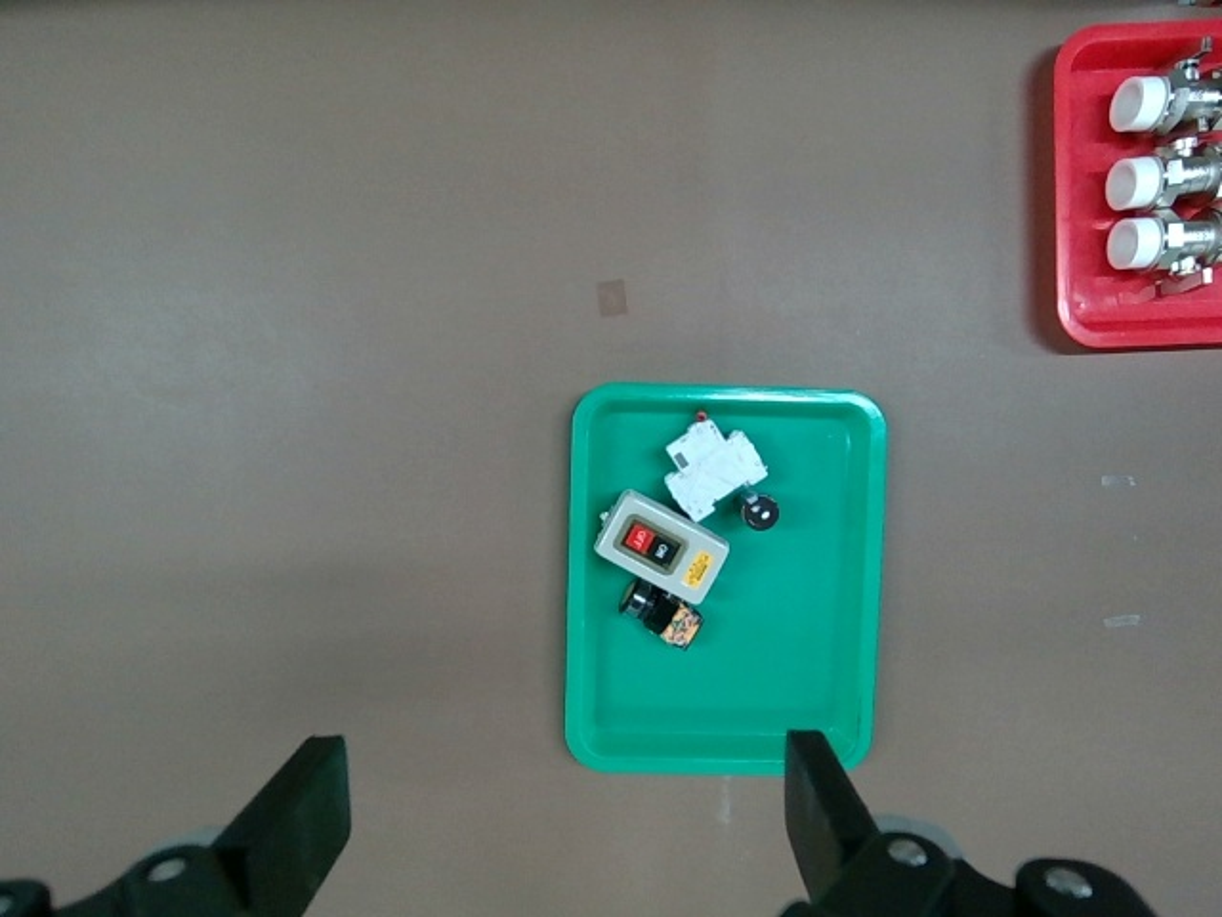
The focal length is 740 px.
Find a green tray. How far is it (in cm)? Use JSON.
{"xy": [783, 658], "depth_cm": 65.1}
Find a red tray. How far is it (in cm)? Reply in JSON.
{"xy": [1104, 310], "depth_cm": 63.2}
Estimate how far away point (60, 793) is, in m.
0.65
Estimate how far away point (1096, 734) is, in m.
0.66
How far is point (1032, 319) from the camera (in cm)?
63.6
